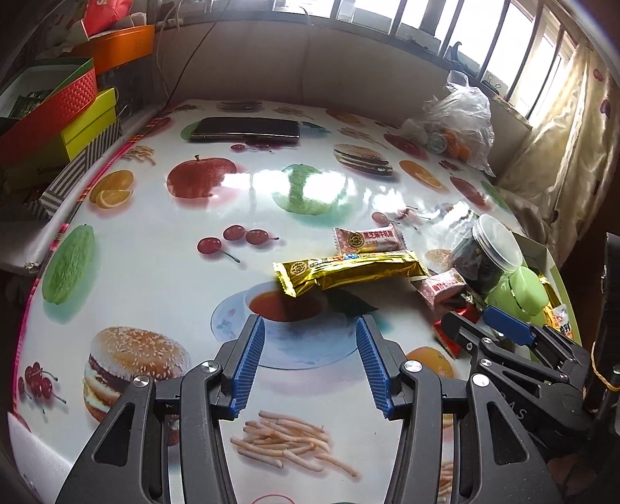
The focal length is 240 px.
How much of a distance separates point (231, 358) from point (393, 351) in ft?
0.212

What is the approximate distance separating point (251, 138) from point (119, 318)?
11.18 inches

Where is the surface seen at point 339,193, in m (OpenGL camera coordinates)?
(0.035, 0.075, -0.261)

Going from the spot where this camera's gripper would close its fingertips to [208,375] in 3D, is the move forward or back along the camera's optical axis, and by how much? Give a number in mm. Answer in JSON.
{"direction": "back", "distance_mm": 59}

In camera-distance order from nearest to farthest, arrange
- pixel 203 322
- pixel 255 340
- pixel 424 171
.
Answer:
1. pixel 255 340
2. pixel 203 322
3. pixel 424 171

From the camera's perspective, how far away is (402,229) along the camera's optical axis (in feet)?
0.813

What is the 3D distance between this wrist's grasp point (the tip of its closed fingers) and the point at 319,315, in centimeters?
4.2

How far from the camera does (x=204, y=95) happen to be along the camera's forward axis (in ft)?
1.312

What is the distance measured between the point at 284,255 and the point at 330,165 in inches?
6.36

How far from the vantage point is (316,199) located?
248 millimetres

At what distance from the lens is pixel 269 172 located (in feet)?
0.860

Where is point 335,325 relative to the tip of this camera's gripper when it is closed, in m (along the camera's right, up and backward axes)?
(0.020, -0.013, -0.038)

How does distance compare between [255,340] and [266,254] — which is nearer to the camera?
[255,340]

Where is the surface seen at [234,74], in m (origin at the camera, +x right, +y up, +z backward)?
(-0.159, 0.403, -0.381)

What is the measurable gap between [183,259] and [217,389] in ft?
0.441

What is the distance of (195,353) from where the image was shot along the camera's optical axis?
0.137 meters

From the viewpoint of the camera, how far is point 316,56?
1.238 feet

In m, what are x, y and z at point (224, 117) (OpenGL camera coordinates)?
(-0.139, 0.239, -0.329)

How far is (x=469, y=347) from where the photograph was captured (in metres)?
0.121

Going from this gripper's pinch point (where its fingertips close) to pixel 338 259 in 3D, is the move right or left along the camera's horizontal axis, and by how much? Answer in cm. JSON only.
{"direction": "right", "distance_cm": 2.3}

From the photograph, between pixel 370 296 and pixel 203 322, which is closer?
pixel 203 322

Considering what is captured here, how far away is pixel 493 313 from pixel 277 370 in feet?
0.619

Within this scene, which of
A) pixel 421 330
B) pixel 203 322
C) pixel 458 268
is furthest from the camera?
pixel 458 268

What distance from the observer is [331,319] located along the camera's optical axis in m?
0.171

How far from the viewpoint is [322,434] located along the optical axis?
0.401 feet

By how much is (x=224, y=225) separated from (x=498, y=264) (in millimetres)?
261
